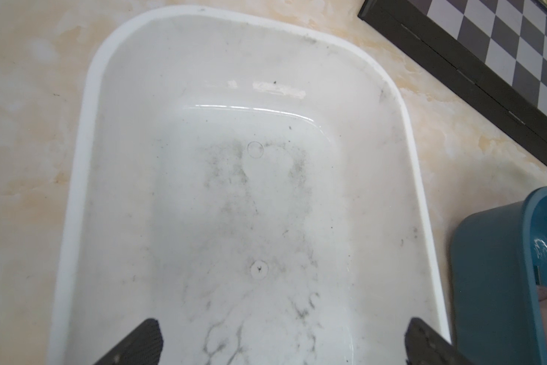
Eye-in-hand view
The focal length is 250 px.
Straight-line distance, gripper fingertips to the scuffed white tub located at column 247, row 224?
9 centimeters in a straight line.
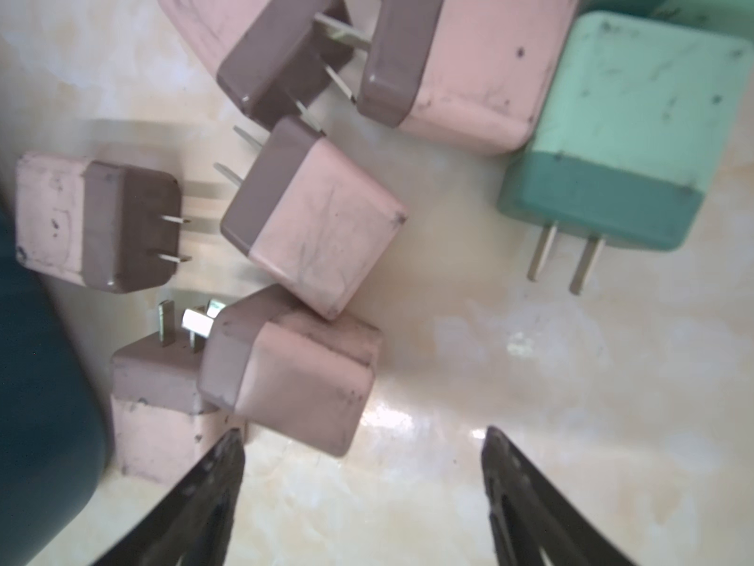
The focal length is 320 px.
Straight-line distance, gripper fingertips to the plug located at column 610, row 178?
10 centimeters in a straight line.
